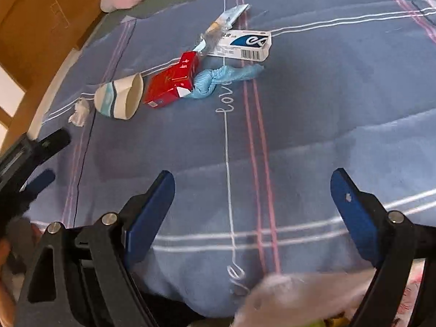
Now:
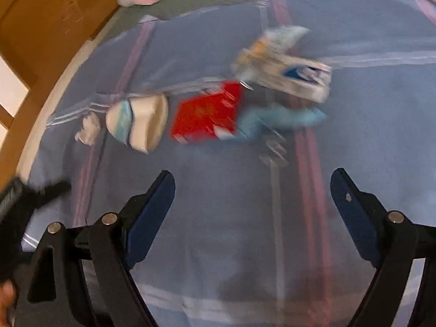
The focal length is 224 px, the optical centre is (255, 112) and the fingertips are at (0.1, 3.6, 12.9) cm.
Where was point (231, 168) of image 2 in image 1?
[190, 119]
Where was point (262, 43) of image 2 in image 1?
[217, 22]
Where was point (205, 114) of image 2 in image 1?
[170, 79]
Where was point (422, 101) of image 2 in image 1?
[362, 52]
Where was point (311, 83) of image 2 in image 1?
[254, 46]
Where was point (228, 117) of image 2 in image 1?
[186, 78]
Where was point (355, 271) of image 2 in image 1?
[296, 196]
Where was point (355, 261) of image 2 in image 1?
[297, 188]
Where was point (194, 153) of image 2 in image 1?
[162, 113]
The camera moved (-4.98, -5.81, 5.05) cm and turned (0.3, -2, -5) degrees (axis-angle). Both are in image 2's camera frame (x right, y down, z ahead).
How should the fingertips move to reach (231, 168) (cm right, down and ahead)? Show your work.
Match in image 1: (190, 119)
Lens distortion: small
Corrected for the turn = (190, 119) rotated by (-0.3, 2, 5) degrees = (198, 115)
Disparity in y = 115 - 168 = -53 px
Pixels from centre = 115 - 112 = 3 px
Depth = (focal length · move down - pixels from centre · move ahead) / disparity = (224 · (-5.81) - 3 · 5.05) / (-53) = (-1301.44 - 15.15) / (-53) = -1316.59 / (-53) = 24.8 cm
Right of the camera ≈ -2.7 cm
Down from the camera ≈ 6.4 cm
From the fingertips = (right, down, depth) - fingertips = (-2.7, 6.4, 24.8) - (0.1, 3.6, 12.9) = (-2.8, 2.8, 11.9) cm
Between the fingers? no
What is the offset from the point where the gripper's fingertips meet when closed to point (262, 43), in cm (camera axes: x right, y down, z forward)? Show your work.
Match in image 1: (217, 22)
Lens distortion: too large to triangulate
Depth ≈ 31.9 cm
Right of the camera ≈ 1.0 cm
Down from the camera ≈ -10.2 cm
From the fingertips = (right, down, depth) - fingertips = (1.0, -10.2, 31.9) - (0.1, 3.6, 12.9) = (0.9, -13.8, 19.0) cm
Between the fingers? no
